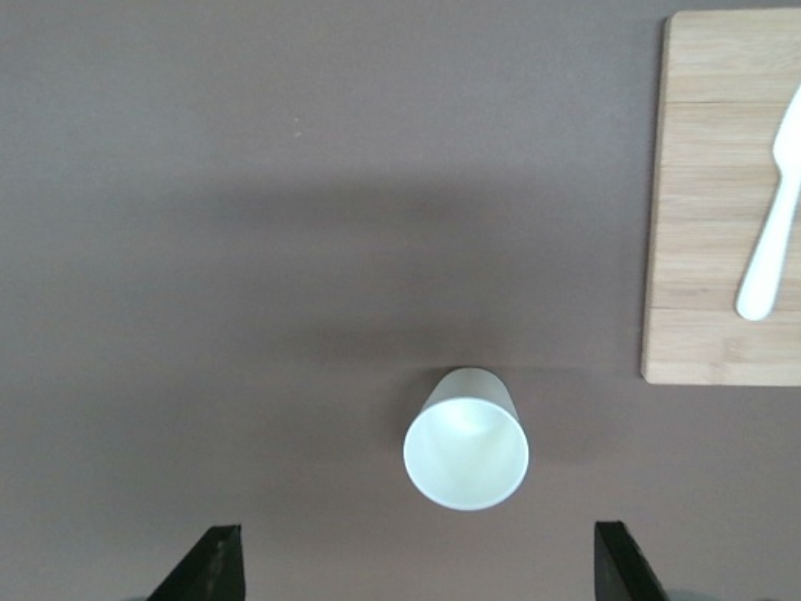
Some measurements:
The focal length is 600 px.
(1) Can you see if the white knife @ [798, 131] is left of the fingertips?
Solution: No
(2) fingers to the cutting board @ [737, 65] how far
(in cm) No need to be exact. Answer in a sentence.
Solution: Measured from the fingertips, the cutting board @ [737, 65] is 34 cm away.
(3) The cup @ [465, 450] sits on which side of the fingers, left or right? Answer in a sentence.
Solution: To reach the cup @ [465, 450], the hand has to go right.
(4) Depth estimate for the cup @ [465, 450], please. (in cm) No need to be exact. Answer in a sentence.
Solution: From the viewpoint of this photo, the cup @ [465, 450] is 43 cm away.
(5) In camera terms, does the TCP go up or down to point at the white knife @ [798, 131]? Answer in a sentence.
Solution: In the camera picture, the vertical way to aim at the white knife @ [798, 131] is up.
(6) how much further does the gripper need to advance to be level with the white knife @ [798, 131]
(in cm) No need to be exact. Answer in a sentence.
Solution: For the fingertips to be even with the white knife @ [798, 131], the arm must advance 22 cm.
